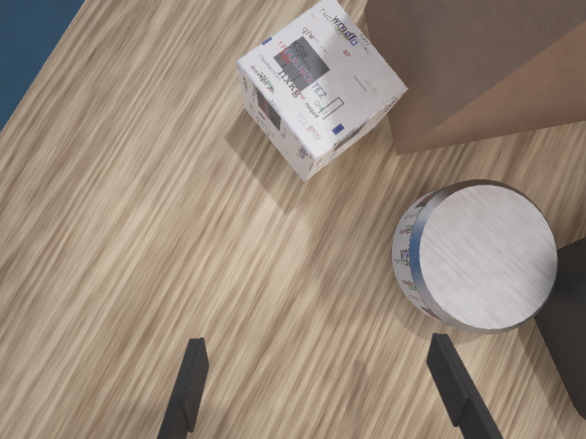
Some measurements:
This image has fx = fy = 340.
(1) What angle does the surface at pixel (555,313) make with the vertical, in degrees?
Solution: 0 degrees.
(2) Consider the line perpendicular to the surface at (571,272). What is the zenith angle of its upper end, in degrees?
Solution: 90 degrees.
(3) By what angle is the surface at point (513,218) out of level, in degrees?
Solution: 0 degrees.
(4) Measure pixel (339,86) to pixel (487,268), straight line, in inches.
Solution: 5 inches.
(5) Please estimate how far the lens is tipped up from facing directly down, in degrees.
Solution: 6 degrees.
